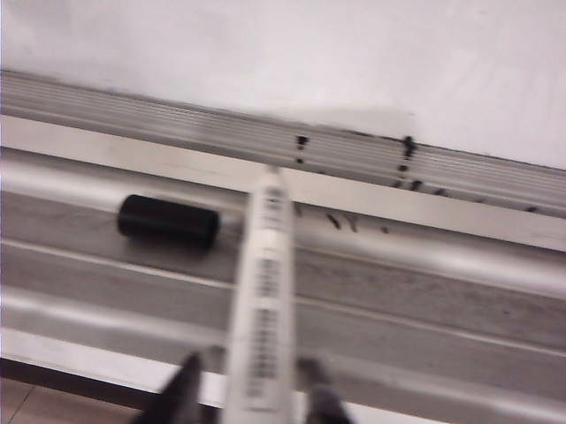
The range from the camera to point x=51, y=31 is 13.7 centimetres.
The distance between the lens and point x=127, y=307 is 11.9 centimetres.
distance from point x=419, y=264 to point x=250, y=80 is roughly 8.9 centimetres
The range from the camera to point x=298, y=167 is 14.9 centimetres.
With point x=523, y=65 set to zero depth, point x=162, y=109 sits at 2.6 centimetres.
Point x=51, y=31 and point x=162, y=109 sit about 4.3 centimetres from each other.
From the lens, point x=250, y=80 is about 13.7 centimetres away.
